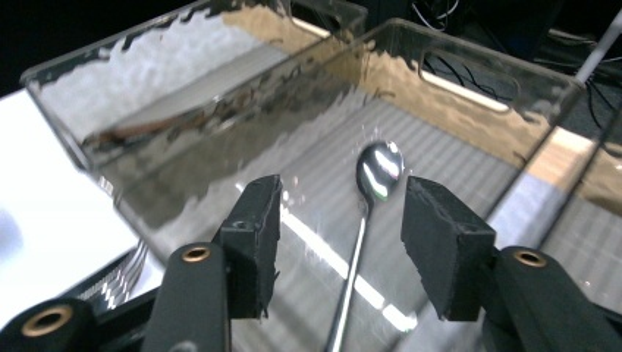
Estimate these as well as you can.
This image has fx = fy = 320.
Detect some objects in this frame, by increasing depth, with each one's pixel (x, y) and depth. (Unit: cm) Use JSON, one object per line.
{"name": "silver metal fork", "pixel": [110, 286], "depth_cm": 21.9}
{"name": "silver metal spoon", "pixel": [380, 165], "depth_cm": 25.5}
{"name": "clear plastic bin", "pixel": [462, 116], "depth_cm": 28.0}
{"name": "clear plastic bin", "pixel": [145, 75], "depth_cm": 32.9}

